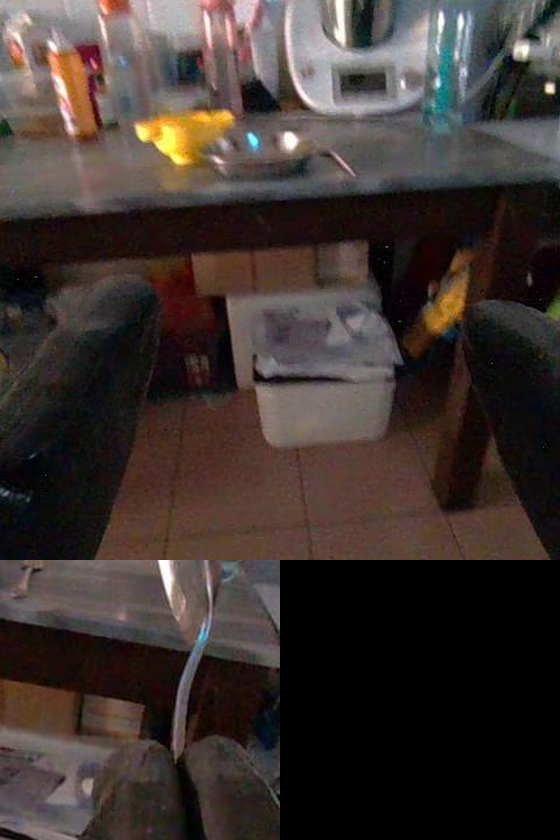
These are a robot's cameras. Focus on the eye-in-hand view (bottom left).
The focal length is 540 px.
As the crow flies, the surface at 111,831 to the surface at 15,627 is 50.5 cm.
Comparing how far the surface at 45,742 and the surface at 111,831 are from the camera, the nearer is the surface at 111,831.
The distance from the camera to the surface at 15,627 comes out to 54.7 cm.
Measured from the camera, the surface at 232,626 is 57.1 cm away.
